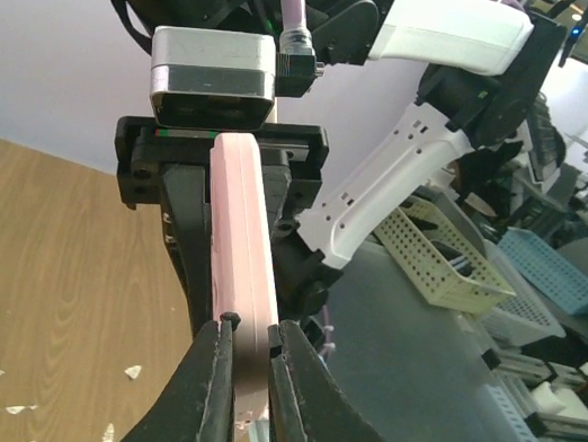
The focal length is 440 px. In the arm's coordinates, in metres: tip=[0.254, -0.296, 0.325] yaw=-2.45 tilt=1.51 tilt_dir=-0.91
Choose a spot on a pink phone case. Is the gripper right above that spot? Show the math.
Pink phone case: pixel (243, 283)
Spot straight below the gripper: (251, 348)
Error right in the picture: about -0.007 m
Error up in the picture: about 0.009 m
Picture right, in the arm's axes = (cos(yaw), sin(yaw)) = (cos(-2.45), sin(-2.45)) = (-0.770, -0.638)
Picture up, in the arm's axes = (-sin(yaw), cos(yaw)) = (0.638, -0.770)
Move = error right * picture right + error up * picture up = -0.007 * (-0.770, -0.638) + 0.009 * (0.638, -0.770) = (0.011, -0.002) m
Target = tip + move = (0.254, -0.296) + (0.011, -0.002) = (0.265, -0.298) m
Distance to move = sqrt(0.011^2 + (-0.002)^2) = 0.011 m
Lined up (within 0.02 m)? 0.011 < 0.02, so yes
